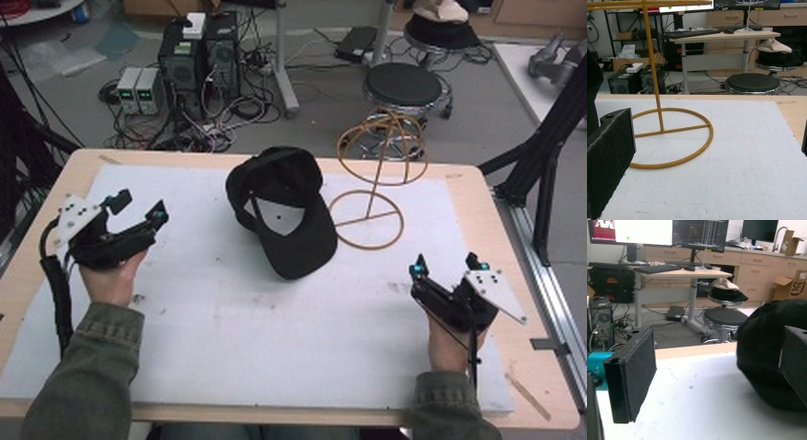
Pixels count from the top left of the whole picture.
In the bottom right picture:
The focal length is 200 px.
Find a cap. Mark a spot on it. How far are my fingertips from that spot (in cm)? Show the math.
Where the fingertips would meet: at (715, 342), depth ≈ 11.4 cm
Cap: at (769, 353), depth ≈ 23.1 cm
Ahead = object depth - fingertip depth = 23.1 - 11.4 = 11.7 cm
Right of the fingertips ≈ 7.3 cm
Down from the fingertips ≈ 2.0 cm
Total distance = √(ahead² + right² + down²) = √(11.7² + 7.3² + 2.0²) = 13.9 cm
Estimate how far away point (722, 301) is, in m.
1.708
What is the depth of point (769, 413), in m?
0.295
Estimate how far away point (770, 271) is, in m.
3.025
